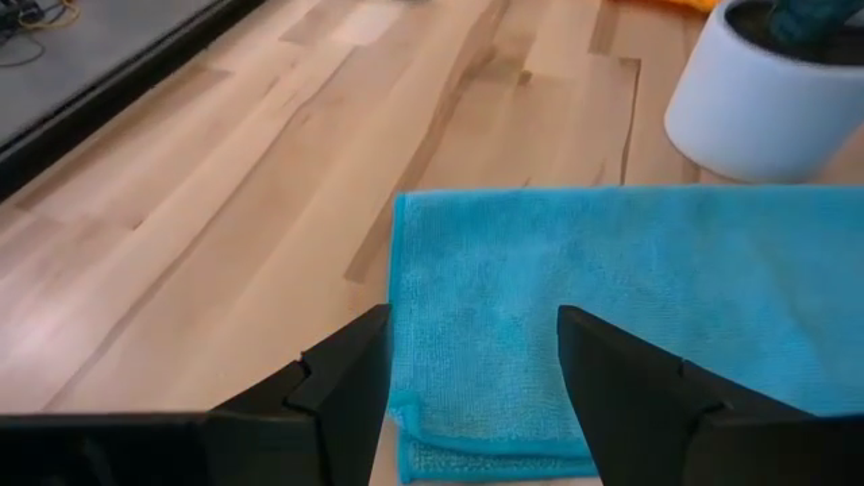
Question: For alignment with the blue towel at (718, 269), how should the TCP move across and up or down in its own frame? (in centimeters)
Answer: The gripper should go 13.2 cm right and 3.0 cm down.

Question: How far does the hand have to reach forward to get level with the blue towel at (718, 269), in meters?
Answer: The blue towel at (718, 269): 0.105 m.

